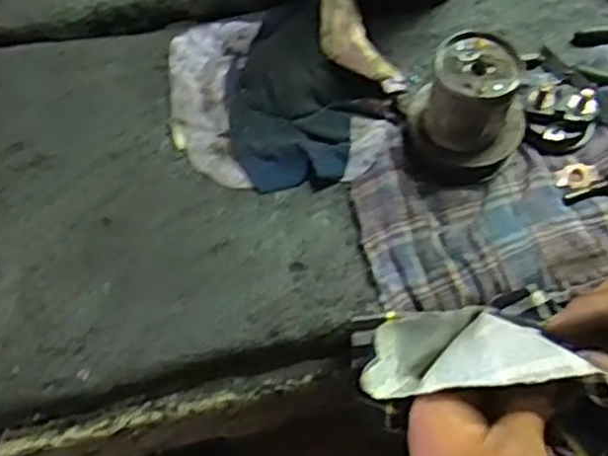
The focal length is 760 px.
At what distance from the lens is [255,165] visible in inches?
19.96

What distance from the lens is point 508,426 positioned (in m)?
0.36

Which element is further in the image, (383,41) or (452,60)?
(383,41)

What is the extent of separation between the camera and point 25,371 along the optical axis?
1.415 feet

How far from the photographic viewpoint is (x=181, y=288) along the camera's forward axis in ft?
1.54

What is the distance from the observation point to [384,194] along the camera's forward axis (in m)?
0.48

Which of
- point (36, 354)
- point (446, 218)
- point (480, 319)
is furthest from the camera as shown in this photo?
point (446, 218)

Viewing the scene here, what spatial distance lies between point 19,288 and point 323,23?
0.26 m

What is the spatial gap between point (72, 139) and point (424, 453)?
0.32 meters

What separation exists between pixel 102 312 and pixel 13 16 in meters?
0.25

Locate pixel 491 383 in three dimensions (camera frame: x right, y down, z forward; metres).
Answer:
(0.089, 0.074, 0.365)

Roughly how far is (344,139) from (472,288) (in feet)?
0.43

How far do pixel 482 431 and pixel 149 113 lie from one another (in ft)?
1.02

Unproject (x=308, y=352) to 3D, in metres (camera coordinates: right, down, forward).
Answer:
(0.003, 0.075, 0.456)

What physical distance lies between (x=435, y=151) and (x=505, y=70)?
68mm

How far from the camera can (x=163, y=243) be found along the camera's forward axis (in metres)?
0.49

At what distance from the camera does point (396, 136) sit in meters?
0.51

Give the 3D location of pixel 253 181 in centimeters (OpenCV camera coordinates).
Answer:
(-3.4, -3.1, 50.5)

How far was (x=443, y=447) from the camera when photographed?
1.161 feet

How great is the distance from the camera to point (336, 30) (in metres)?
0.51

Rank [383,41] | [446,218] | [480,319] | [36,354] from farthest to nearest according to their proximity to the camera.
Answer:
[383,41] → [446,218] → [36,354] → [480,319]

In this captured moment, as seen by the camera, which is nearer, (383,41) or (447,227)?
(447,227)

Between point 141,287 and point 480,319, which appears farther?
point 141,287
